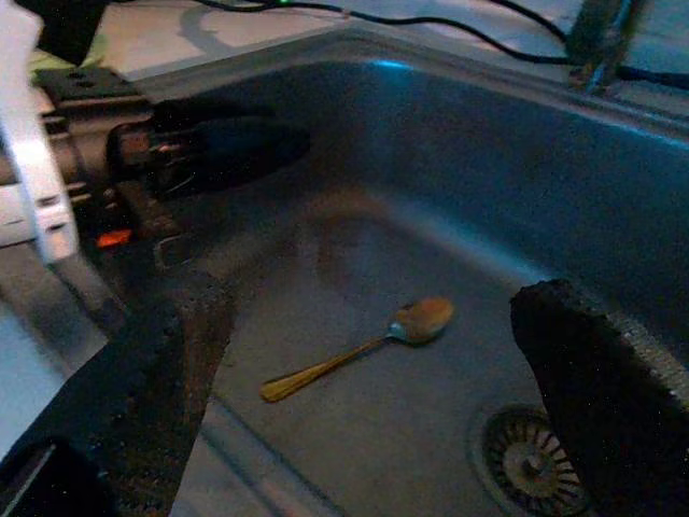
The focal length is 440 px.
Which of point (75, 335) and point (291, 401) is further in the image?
point (291, 401)

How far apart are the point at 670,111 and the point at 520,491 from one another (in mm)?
310

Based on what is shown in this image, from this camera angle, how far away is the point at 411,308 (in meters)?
0.396

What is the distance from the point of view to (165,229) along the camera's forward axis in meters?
0.182

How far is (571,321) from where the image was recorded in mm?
80

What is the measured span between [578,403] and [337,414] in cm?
27.7

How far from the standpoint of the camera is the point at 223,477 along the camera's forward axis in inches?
4.55

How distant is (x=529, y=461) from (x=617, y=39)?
32.5 centimetres

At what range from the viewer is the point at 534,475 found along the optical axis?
11.97 inches

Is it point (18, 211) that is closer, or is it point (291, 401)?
point (18, 211)

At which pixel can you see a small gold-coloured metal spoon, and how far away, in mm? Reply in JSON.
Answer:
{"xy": [366, 345], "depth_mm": 378}

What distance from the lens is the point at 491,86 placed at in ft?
1.213

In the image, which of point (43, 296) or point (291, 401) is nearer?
point (43, 296)

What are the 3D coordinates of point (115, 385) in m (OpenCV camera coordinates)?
(-0.032, 0.019, 0.062)

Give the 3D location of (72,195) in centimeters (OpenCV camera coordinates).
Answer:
(-10.5, -2.3, 17.1)

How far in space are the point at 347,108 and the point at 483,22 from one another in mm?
161

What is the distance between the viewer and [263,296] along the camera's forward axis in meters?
0.407

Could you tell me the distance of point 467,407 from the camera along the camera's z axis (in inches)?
13.30
